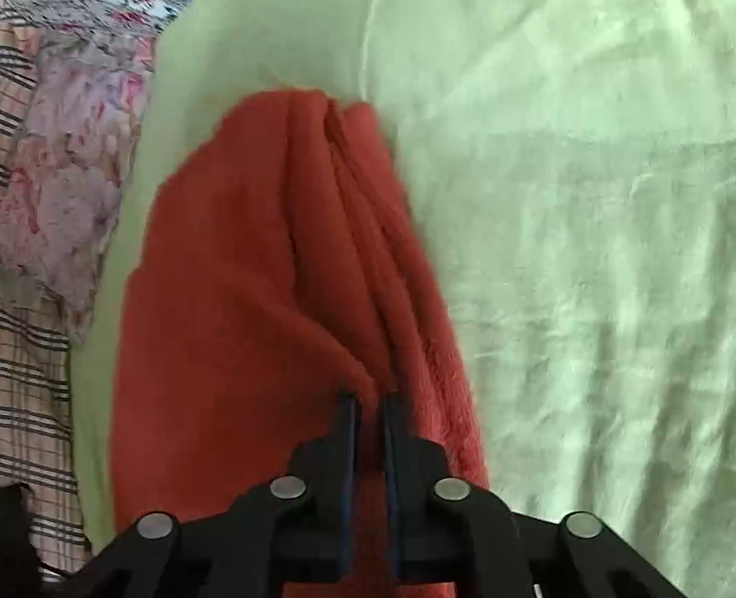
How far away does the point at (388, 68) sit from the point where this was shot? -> 15.8 centimeters
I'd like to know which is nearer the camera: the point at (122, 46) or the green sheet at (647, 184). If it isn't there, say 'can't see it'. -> the green sheet at (647, 184)
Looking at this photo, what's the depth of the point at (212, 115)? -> 28.3 centimeters
